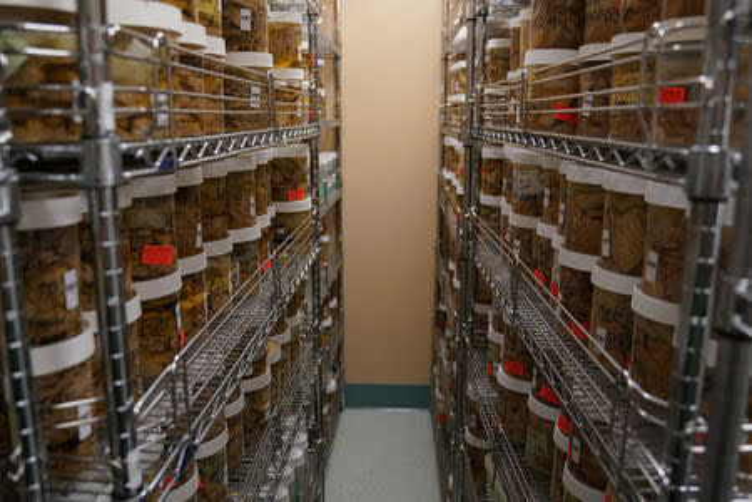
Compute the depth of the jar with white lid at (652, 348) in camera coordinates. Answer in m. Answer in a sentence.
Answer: The jar with white lid at (652, 348) lies at roughly 2.02 m from the camera.
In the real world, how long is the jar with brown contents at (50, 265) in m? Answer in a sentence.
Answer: Tip to tip, the jar with brown contents at (50, 265) measures about 0.29 m.
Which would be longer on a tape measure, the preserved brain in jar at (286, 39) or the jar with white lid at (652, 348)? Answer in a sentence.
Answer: When sizing up the preserved brain in jar at (286, 39) and the jar with white lid at (652, 348), the larger one is the jar with white lid.
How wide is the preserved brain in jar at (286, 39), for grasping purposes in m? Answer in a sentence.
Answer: The real width of the preserved brain in jar at (286, 39) is roughly 0.12 m.
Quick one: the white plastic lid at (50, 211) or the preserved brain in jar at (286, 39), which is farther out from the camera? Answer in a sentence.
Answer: As for the preserved brain in jar at (286, 39) and the white plastic lid at (50, 211), the farther away is the preserved brain in jar.
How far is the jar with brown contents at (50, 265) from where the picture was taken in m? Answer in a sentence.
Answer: The jar with brown contents at (50, 265) appears at a camera distance of 1.78 m.
